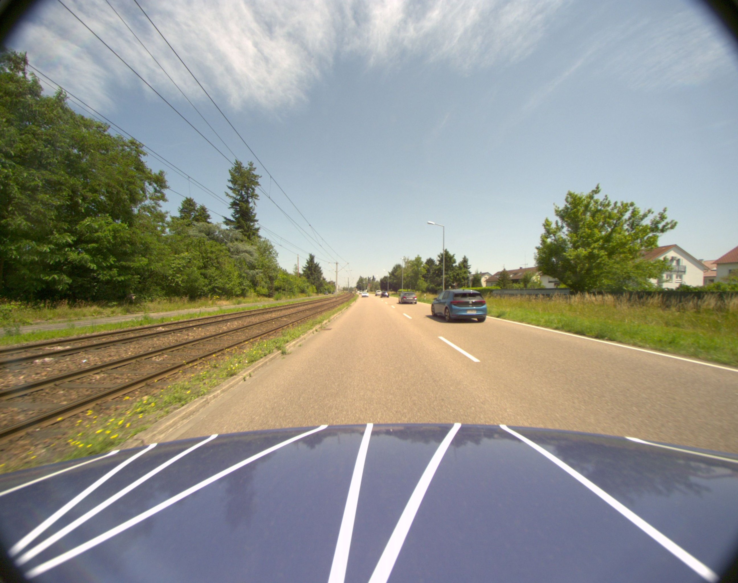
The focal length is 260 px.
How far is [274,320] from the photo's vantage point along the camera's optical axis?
14.0 m

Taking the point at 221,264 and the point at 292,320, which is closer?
the point at 292,320

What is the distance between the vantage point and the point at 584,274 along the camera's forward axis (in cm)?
2424

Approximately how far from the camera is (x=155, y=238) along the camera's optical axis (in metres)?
20.2

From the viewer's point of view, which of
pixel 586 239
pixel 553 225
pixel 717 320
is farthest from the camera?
pixel 553 225

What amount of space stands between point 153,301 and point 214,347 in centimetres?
1790

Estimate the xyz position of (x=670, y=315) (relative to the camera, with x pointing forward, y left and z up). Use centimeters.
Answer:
(994, -1152, -80)

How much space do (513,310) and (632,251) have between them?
12.2 meters

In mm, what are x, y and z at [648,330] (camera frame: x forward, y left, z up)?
(8589, -9226, -1194)

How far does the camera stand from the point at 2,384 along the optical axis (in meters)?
4.71

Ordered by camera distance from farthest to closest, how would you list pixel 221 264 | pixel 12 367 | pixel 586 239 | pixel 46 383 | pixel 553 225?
pixel 221 264, pixel 553 225, pixel 586 239, pixel 12 367, pixel 46 383

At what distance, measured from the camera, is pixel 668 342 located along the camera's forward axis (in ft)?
22.4

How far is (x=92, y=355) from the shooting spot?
6.74 m

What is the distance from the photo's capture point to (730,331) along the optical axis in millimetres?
7678

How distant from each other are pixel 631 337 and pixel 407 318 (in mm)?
9263

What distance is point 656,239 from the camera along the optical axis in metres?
22.5

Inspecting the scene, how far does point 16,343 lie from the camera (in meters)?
7.43

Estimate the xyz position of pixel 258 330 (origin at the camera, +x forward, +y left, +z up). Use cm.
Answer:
(1150, 497, -161)

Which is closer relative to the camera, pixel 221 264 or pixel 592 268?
pixel 592 268

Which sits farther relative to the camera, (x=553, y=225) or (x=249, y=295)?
(x=249, y=295)

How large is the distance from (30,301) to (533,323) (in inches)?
979

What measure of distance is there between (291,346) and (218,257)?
26.0 m

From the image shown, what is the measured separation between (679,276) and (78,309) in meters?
75.7
